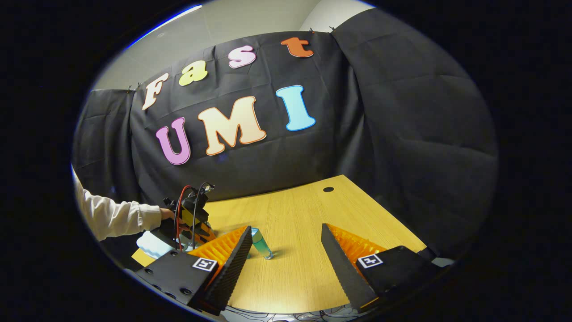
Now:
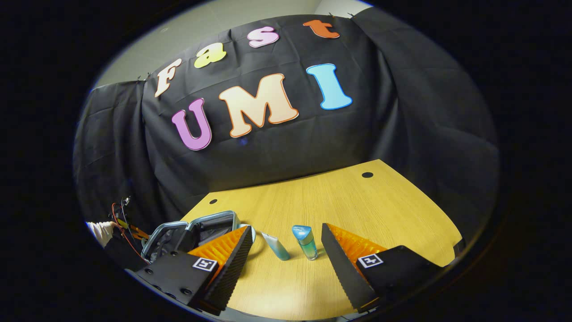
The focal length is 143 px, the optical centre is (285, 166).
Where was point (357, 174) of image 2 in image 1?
[320, 188]
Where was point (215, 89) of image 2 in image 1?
[195, 109]
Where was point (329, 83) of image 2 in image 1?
[295, 105]
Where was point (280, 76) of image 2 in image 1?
[252, 98]
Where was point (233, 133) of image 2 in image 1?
[209, 151]
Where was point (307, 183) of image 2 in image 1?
[273, 197]
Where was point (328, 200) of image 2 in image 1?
[289, 212]
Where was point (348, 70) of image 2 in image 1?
[314, 91]
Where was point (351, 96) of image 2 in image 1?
[314, 117]
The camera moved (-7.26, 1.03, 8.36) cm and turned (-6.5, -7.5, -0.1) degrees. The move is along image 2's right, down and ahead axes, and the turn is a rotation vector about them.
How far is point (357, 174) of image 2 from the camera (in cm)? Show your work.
Same point in image 1: (320, 188)
Lens distortion: too large to triangulate
Estimated depth ≈ 62.3 cm
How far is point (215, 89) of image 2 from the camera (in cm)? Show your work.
Same point in image 1: (195, 109)
Lens distortion: too large to triangulate
Estimated depth ≈ 65.5 cm
